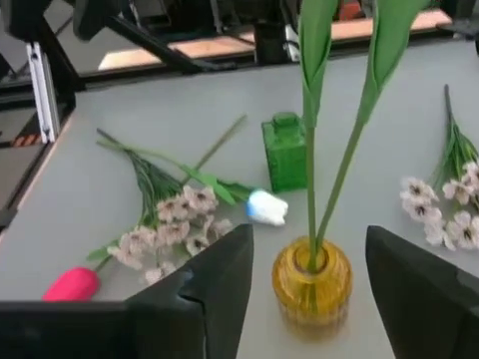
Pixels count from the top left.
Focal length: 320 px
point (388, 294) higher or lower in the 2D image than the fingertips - lower
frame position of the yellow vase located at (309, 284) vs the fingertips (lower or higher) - lower
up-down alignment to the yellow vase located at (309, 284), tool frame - 3 inches down
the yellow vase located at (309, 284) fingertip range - 5 inches
